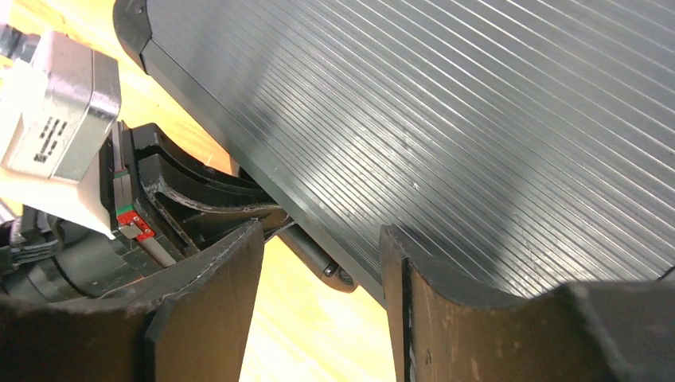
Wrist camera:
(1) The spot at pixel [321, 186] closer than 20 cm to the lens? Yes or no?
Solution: yes
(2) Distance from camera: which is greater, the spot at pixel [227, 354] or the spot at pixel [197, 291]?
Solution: the spot at pixel [227, 354]
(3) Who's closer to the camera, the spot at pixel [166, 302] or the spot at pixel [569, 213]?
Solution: the spot at pixel [166, 302]
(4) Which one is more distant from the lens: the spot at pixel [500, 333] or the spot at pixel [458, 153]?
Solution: the spot at pixel [458, 153]
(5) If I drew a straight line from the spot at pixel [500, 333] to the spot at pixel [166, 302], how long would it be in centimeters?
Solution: roughly 6.0 cm
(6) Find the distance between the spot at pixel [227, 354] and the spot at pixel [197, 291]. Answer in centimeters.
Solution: roughly 3.4 cm
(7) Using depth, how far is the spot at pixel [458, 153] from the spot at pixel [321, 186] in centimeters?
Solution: roughly 6.3 cm
